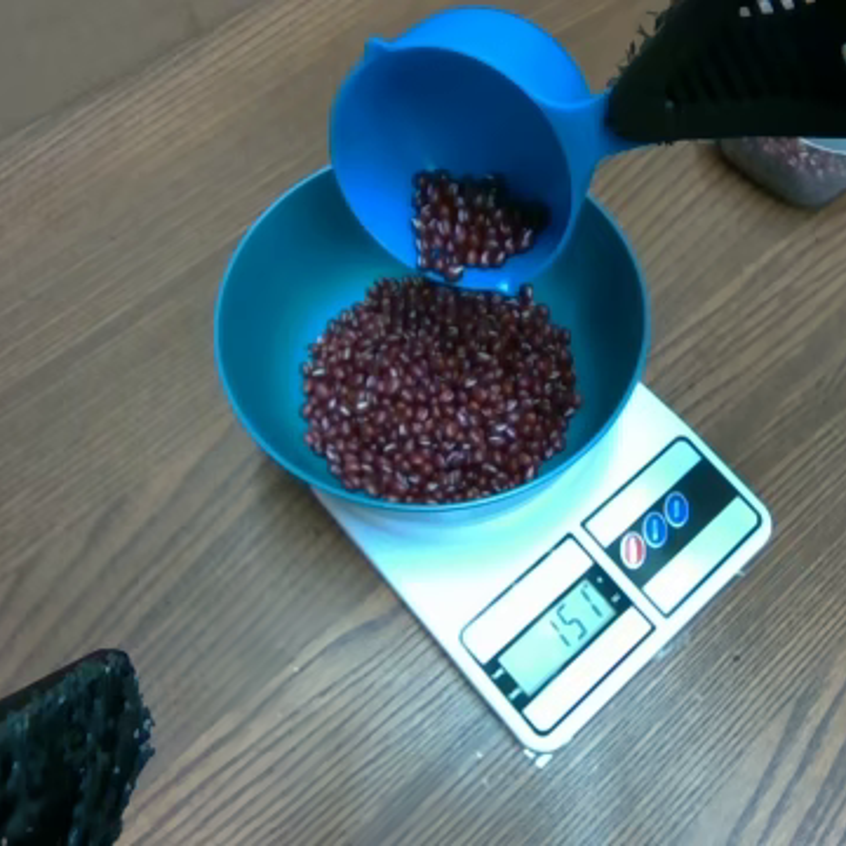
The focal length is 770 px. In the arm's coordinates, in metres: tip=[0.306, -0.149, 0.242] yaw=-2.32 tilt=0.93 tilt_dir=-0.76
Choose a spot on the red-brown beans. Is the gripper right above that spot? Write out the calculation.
Red-brown beans: pixel (440, 400)
Going straight down, the gripper lands at: (503, 776)
Gap right in the picture ≈ -0.029 m
Gap up in the picture ≈ 0.143 m
Picture right, in the arm's axes = (cos(yaw), sin(yaw)) = (cos(-2.32), sin(-2.32)) = (-0.681, -0.732)
Picture up, in the arm's axes = (-sin(yaw), cos(yaw)) = (0.732, -0.681)
Move = gap right × picture right + gap up × picture up = -0.029 × (-0.681, -0.732) + 0.143 × (0.732, -0.681) = (0.124, -0.076) m
Goal = tip + move = (0.306, -0.149) + (0.124, -0.076) = (0.430, -0.225) m
Distance to move = √(0.124² + (-0.076)²) = 0.145 m
Lined up (within 0.02 m)? 0.145 ≥ 0.02, so no
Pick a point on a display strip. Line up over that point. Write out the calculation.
Display strip: pixel (574, 621)
Going straight down, the gripper lands at: (503, 776)
Gap right in the picture ≈ 0.030 m
Gap up in the picture ≈ 0.060 m
Picture right, in the arm's axes = (cos(yaw), sin(yaw)) = (cos(-2.32), sin(-2.32)) = (-0.681, -0.732)
Picture up, in the arm's axes = (-sin(yaw), cos(yaw)) = (0.732, -0.681)
Move = gap right × picture right + gap up × picture up = 0.030 × (-0.681, -0.732) + 0.060 × (0.732, -0.681) = (0.023, -0.063) m
Goal = tip + move = (0.306, -0.149) + (0.023, -0.063) = (0.329, -0.212) m
Distance to move = √(0.023² + (-0.063)²) = 0.067 m
Lined up already (within 0.02 m)? 0.067 ≥ 0.02, so no
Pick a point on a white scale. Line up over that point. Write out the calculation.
White scale: pixel (715, 504)
Going straight down, the gripper lands at: (503, 776)
Gap right in the picture ≈ 0.095 m
Gap up in the picture ≈ 0.115 m
Picture right, in the arm's axes = (cos(yaw), sin(yaw)) = (cos(-2.32), sin(-2.32)) = (-0.681, -0.732)
Picture up, in the arm's axes = (-sin(yaw), cos(yaw)) = (0.732, -0.681)
Move = gap right × picture right + gap up × picture up = 0.095 × (-0.681, -0.732) + 0.115 × (0.732, -0.681) = (0.019, -0.148) m
Goal = tip + move = (0.306, -0.149) + (0.019, -0.148) = (0.325, -0.297) m
Distance to move = √(0.019² + (-0.148)²) = 0.149 m
Lined up already (within 0.02 m)? 0.149 ≥ 0.02, so no
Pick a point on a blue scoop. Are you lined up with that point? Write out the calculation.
Blue scoop: pixel (471, 142)
Going straight down, the gripper lands at: (503, 776)
Gap right in the picture ≈ -0.014 m
Gap up in the picture ≈ 0.181 m
Picture right, in the arm's axes = (cos(yaw), sin(yaw)) = (cos(-2.32), sin(-2.32)) = (-0.681, -0.732)
Picture up, in the arm's axes = (-sin(yaw), cos(yaw)) = (0.732, -0.681)
Move = gap right × picture right + gap up × picture up = -0.014 × (-0.681, -0.732) + 0.181 × (0.732, -0.681) = (0.142, -0.113) m
Goal = tip + move = (0.306, -0.149) + (0.142, -0.113) = (0.448, -0.262) m
Distance to move = √(0.142² + (-0.113)²) = 0.181 m
Lined up (within 0.02 m)? 0.181 ≥ 0.02, so no
